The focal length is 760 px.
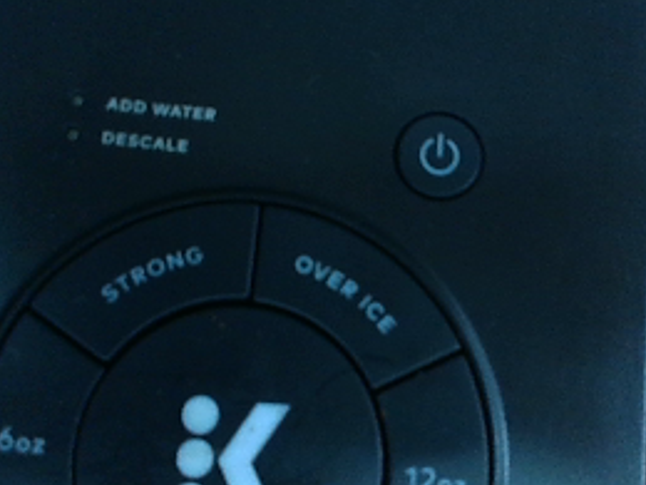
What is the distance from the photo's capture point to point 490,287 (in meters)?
0.102

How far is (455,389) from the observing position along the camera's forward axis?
100 millimetres

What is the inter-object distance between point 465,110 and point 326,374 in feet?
0.134

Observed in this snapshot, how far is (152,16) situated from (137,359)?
0.047 meters

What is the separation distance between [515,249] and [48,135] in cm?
6.5

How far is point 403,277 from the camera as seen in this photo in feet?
0.333

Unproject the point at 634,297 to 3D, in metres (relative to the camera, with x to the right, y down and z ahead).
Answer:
(0.042, 0.007, 0.102)

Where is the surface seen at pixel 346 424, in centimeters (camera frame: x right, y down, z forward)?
(0.3, 2.3, 9.9)

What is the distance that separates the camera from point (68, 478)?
3.86 inches

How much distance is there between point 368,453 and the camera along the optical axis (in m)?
0.098

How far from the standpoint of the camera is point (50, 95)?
0.345 feet

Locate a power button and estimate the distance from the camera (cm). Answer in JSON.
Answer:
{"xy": [441, 157], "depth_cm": 10.4}

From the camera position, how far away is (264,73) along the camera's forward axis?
106 mm

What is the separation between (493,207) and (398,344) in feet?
0.075

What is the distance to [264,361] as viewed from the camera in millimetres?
100
